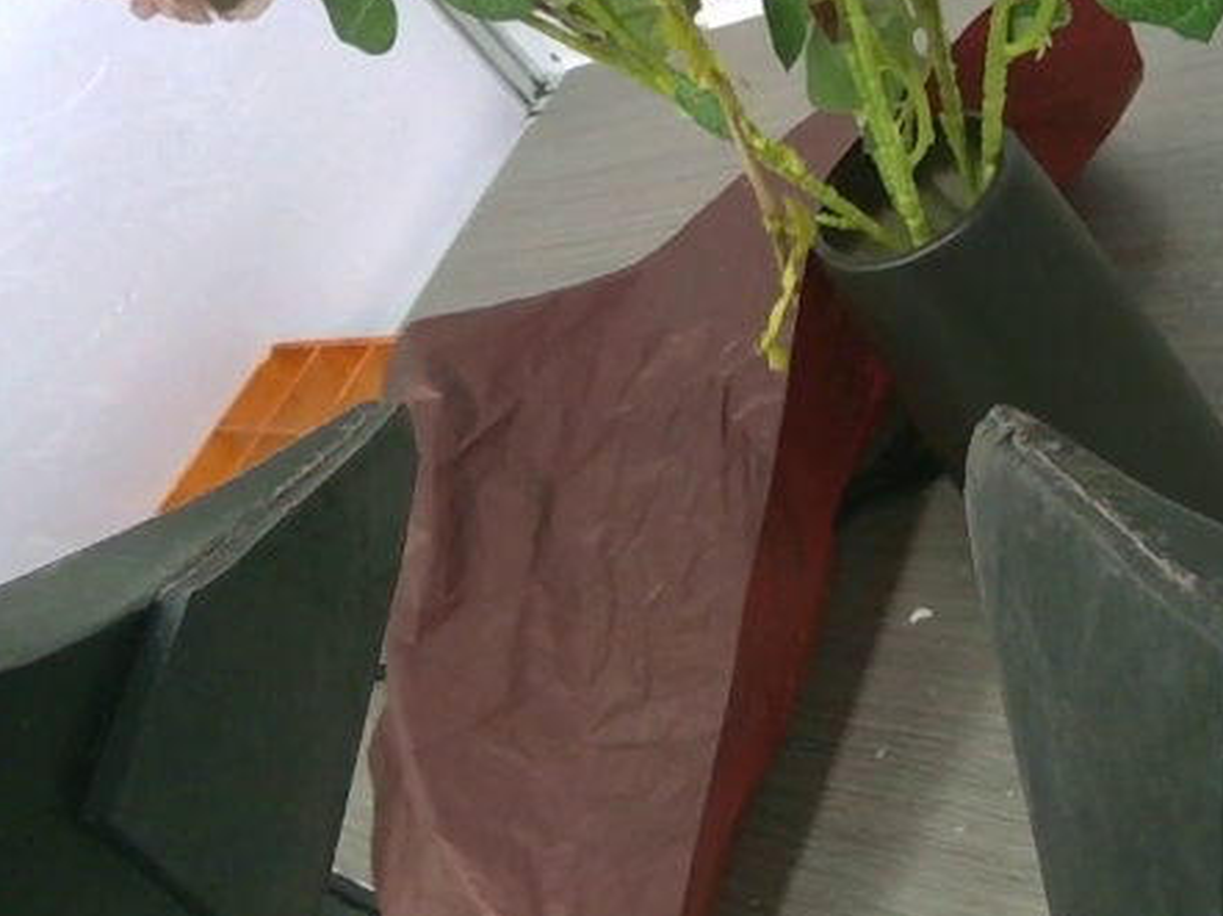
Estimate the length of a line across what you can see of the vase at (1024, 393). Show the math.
True size ≈ 8.1 cm
Edges: (938, 454), (1142, 311)
Size in the image = sqrt((1142 - 938)^2 + (454 - 311)^2) = 249 px
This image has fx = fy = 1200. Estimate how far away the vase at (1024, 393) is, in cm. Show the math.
Depth = focal length * true size / size in the image = 1200 * 8.1 / 249 = 39.0 cm
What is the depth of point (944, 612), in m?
0.519
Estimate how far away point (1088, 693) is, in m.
0.104
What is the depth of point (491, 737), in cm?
59.5
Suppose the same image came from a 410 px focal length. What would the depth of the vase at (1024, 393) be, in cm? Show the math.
Depth = focal length * true size / size in the image = 410 * 8.1 / 249 = 13.3 cm
